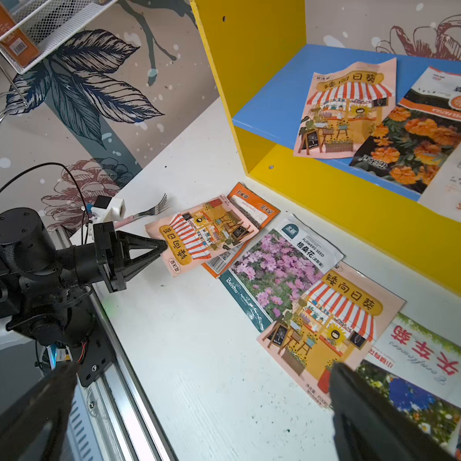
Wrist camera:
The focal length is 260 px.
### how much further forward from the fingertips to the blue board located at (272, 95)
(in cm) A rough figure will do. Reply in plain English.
Ignoring sideways offset, the blue board located at (272, 95) is ahead of the fingertips along the tool axis by 42 cm.

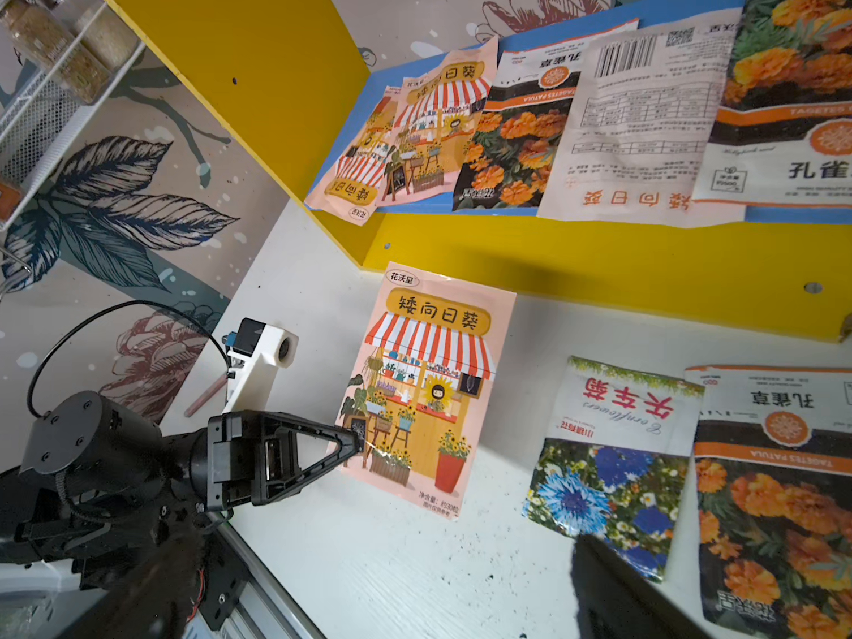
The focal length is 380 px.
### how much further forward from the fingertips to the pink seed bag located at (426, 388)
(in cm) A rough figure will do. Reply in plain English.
Ignoring sideways offset, the pink seed bag located at (426, 388) is ahead of the fingertips along the tool axis by 19 cm.

